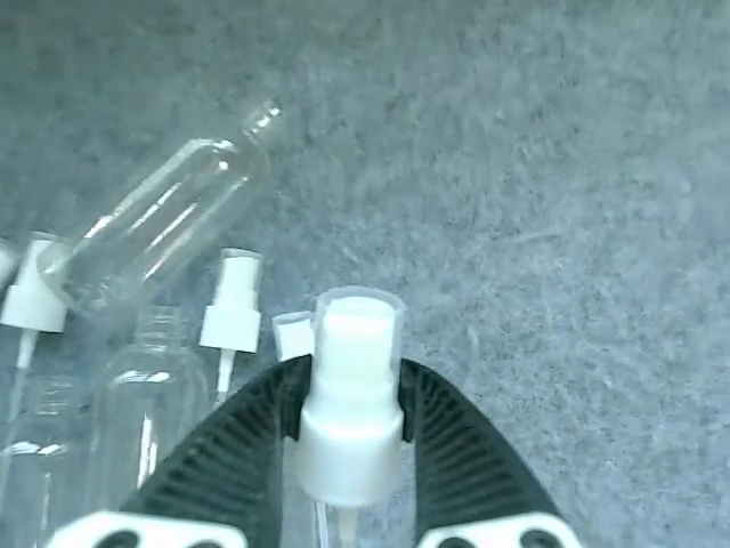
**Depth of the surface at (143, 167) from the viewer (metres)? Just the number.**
0.233

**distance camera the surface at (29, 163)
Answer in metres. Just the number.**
0.239

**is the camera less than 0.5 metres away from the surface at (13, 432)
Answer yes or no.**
Yes.

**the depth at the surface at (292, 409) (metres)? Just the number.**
0.109

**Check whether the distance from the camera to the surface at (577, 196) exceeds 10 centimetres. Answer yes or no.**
Yes.

